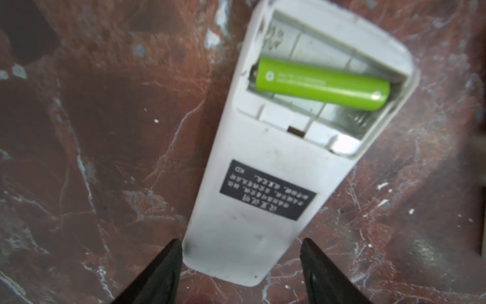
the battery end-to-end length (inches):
2
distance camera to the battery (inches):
2
